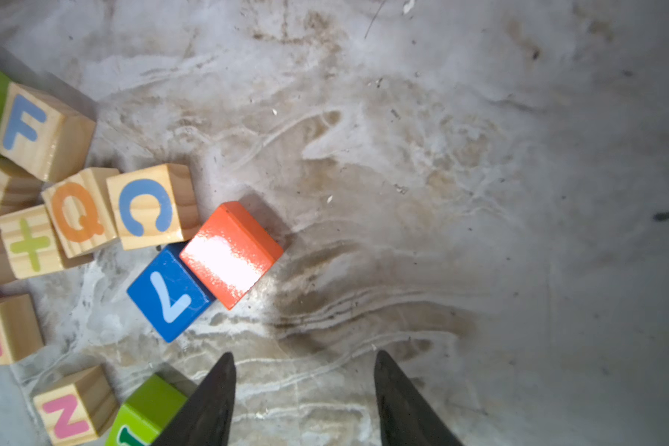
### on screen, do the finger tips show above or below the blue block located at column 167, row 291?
below

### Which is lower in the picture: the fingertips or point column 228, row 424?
point column 228, row 424

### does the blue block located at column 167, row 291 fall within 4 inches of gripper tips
yes

